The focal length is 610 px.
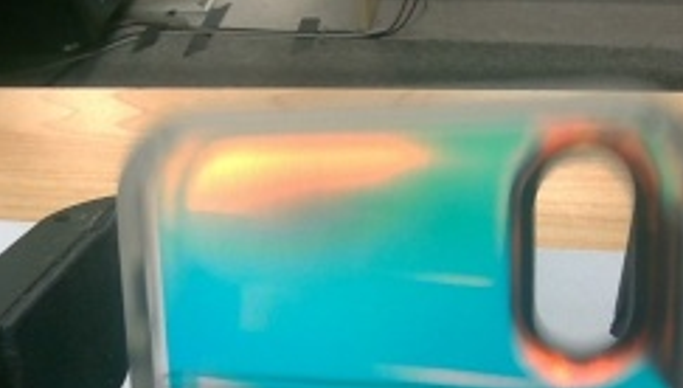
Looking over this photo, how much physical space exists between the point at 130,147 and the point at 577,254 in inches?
7.51

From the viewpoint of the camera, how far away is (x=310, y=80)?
1352 millimetres

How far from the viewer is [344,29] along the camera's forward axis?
144.6cm

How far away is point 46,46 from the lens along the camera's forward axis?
1.373 meters

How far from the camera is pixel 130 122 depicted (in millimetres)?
286

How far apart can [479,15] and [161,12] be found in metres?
0.788

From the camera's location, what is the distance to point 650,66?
1277mm

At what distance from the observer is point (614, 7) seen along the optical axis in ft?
4.661

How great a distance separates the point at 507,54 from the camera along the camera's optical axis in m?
1.347

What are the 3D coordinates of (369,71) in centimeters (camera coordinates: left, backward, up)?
(-6.1, -135.6, 26.4)

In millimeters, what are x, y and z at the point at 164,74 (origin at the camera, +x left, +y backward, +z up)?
(405, -1418, 271)

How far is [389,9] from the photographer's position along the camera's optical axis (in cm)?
150.8

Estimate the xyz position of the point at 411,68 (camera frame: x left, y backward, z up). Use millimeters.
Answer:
(-152, -1348, 268)

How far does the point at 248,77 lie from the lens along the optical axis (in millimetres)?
1376
